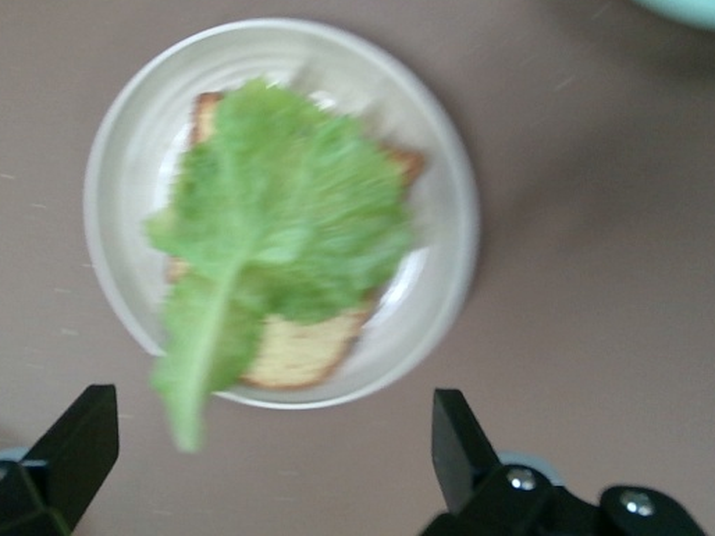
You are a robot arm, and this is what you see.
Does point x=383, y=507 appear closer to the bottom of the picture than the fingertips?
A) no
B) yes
B
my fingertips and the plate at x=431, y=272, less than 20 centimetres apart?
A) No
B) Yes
B
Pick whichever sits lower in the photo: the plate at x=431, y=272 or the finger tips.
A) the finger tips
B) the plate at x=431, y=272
A
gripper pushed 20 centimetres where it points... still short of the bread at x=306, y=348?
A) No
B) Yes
A
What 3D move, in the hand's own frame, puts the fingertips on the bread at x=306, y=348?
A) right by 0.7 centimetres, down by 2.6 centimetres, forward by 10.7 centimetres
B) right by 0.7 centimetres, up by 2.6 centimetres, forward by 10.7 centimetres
A
